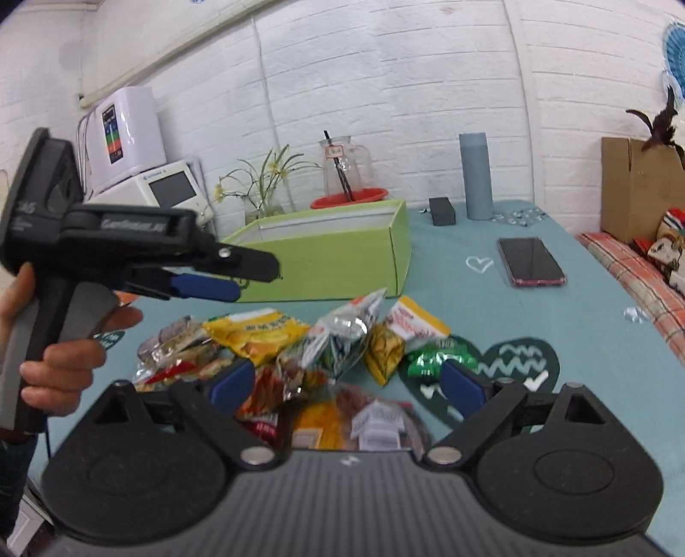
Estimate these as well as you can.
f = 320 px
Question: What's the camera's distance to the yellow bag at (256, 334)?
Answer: Approximately 281 millimetres.

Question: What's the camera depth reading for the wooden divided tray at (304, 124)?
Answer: The camera can't see the wooden divided tray from here.

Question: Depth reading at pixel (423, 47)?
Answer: Roughly 610 millimetres.

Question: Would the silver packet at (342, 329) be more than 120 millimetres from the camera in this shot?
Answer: Yes

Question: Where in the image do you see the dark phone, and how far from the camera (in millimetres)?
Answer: (531, 261), 393 millimetres

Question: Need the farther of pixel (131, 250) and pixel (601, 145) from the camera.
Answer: Pixel (601, 145) is farther.

